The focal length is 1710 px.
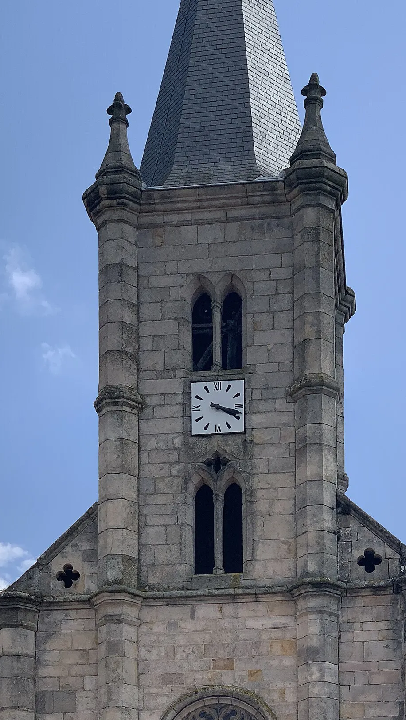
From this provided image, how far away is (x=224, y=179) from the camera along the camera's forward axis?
34465mm

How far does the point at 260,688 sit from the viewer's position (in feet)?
102

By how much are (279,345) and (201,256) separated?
8.11 feet

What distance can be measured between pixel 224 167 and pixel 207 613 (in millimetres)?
9181

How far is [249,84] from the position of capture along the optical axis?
36492 millimetres

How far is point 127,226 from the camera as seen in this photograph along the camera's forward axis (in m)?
33.8

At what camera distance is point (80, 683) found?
3168 centimetres

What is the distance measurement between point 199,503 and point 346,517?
283 cm

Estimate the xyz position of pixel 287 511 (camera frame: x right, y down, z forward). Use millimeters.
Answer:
(1589, 2860, 32031)

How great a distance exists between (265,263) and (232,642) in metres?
7.50

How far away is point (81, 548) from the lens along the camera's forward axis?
3265 cm

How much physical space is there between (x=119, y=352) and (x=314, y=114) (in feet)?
20.6

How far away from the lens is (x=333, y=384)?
3249cm

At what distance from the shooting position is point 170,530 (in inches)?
1271

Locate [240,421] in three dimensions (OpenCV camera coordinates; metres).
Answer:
(0.73, 1.17, 32.70)

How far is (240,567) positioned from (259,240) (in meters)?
6.54

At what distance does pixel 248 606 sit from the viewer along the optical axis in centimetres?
3164

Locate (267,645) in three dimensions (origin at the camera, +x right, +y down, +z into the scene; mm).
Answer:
(1199, 5286, 31406)
